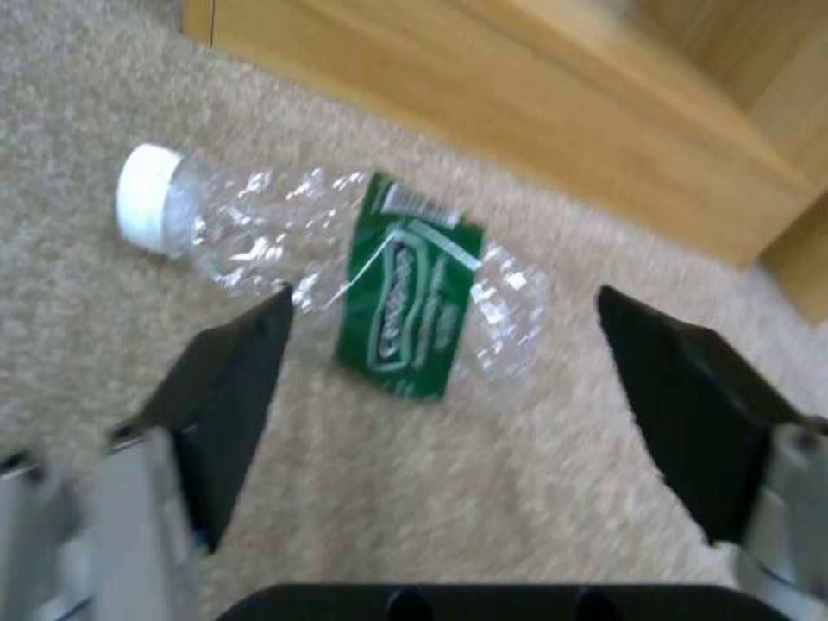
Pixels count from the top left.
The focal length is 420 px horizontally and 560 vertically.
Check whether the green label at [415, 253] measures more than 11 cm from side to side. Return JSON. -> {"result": false}
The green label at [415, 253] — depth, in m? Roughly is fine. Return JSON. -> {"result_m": 0.16}
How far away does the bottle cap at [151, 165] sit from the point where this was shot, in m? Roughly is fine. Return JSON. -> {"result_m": 0.16}
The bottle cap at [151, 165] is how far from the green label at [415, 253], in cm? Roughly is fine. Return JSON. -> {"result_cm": 10}
